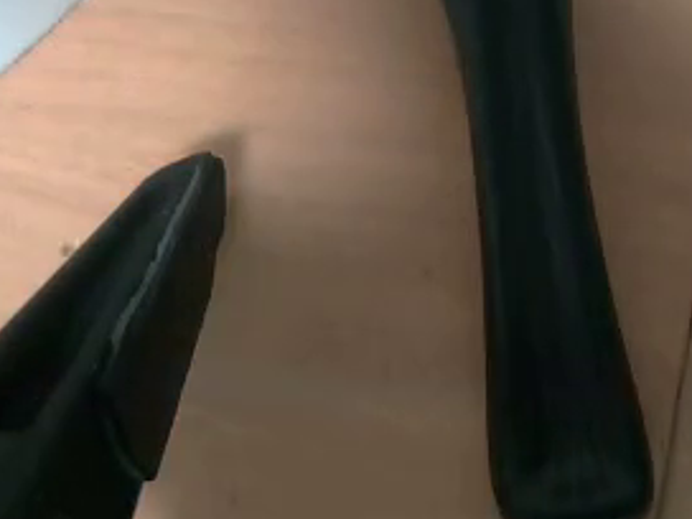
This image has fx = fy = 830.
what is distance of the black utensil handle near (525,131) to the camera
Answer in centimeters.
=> Depth: 11.2 centimeters.
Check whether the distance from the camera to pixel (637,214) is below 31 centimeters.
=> Yes
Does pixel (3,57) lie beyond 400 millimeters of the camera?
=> No
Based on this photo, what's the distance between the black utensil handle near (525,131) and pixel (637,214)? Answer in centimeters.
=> Around 2.8 centimeters, point to point.
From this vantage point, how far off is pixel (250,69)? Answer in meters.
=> Its depth is about 0.140 meters.
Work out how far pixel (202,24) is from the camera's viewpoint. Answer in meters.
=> Estimated at 0.142 meters.
